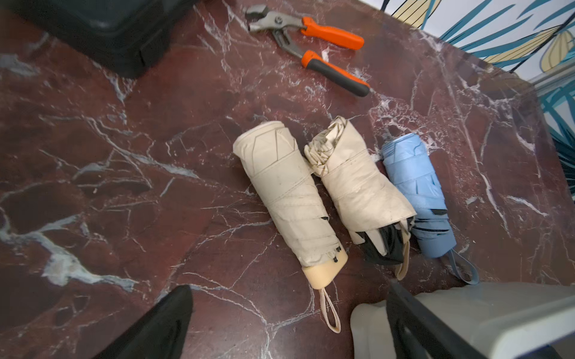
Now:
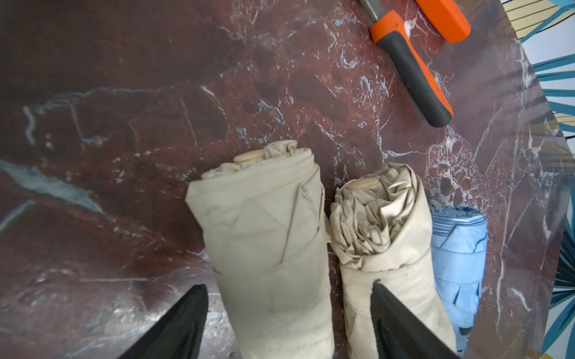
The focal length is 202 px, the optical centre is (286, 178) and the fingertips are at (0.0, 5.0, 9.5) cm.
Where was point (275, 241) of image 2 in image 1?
[272, 152]
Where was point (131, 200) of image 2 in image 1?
[209, 171]
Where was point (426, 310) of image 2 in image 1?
[371, 180]
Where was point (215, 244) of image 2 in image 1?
[249, 161]
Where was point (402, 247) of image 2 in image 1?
[342, 149]
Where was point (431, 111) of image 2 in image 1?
[354, 88]
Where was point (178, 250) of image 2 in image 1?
[234, 191]
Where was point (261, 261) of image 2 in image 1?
[268, 161]
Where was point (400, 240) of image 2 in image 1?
[339, 146]
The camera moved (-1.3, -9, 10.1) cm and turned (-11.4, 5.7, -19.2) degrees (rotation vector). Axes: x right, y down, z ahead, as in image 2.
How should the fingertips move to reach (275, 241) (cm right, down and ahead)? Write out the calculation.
In image 1: (272, 152)
Lens distortion: small
Corrected for the turn = (272, 152) rotated by (11.4, -5.7, 19.2) degrees = (268, 103)
Shift in y = 103 - 241 = -138 px
Pixels from centre = 103 - 178 = -75 px
Depth = (focal length * move down - pixels from centre * move ahead) / shift = (202 * (-9) - (-75) * 10.1) / (-138) = (-1818 - (-757.5)) / (-138) = -1060.5 / (-138) = 7.7 cm
Right of the camera = (x - centre x) * depth / focal length = (275 - 286) * 7.7 / 202 = -0.4 cm
Down from the camera = (y - centre y) * depth / focal length = (241 - 178) * 7.7 / 202 = 2.4 cm
From the fingertips = (right, down, depth) - fingertips = (-0.4, 2.4, 7.7) - (0.0, 5.0, 9.5) = (-0.4, -2.6, -1.8) cm
Would closing now pinch that exact spot? no
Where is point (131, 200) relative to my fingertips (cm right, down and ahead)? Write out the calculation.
In image 1: (209, 171)
Lens distortion: small
Corrected for the turn = (209, 171) rotated by (11.4, -5.7, 19.2) degrees = (196, 98)
Shift in y = 98 - 200 = -102 px
Pixels from centre = 98 - 178 = -80 px
Depth = (focal length * move down - pixels from centre * move ahead) / shift = (202 * (-9) - (-80) * 10.1) / (-102) = (-1818 - (-808)) / (-102) = -1010 / (-102) = 9.9 cm
Right of the camera = (x - centre x) * depth / focal length = (131 - 286) * 9.9 / 202 = -7.6 cm
Down from the camera = (y - centre y) * depth / focal length = (200 - 178) * 9.9 / 202 = 1.1 cm
From the fingertips = (right, down, depth) - fingertips = (-7.6, 1.1, 9.9) - (0.0, 5.0, 9.5) = (-7.6, -3.9, 0.4) cm
Would closing now pinch that exact spot? no
